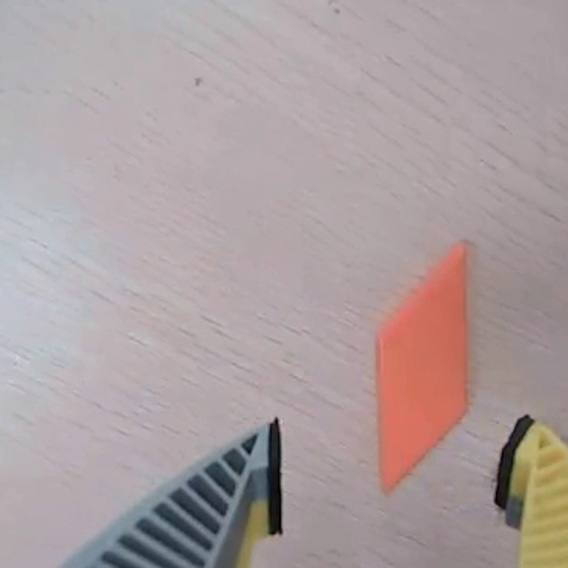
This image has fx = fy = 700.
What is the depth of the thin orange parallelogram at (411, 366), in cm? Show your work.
Real size ≈ 2.6 cm
Endpoints: (376, 366), (468, 367)
Size in pixels = √((468 − 376)² + (367 − 366)²) = 92 px
Depth = focal length × real size / size in pixels = 700 × 2.6 / 92 = 19.8 cm
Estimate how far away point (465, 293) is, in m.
0.193
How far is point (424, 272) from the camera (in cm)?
19.3
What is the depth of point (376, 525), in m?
0.213
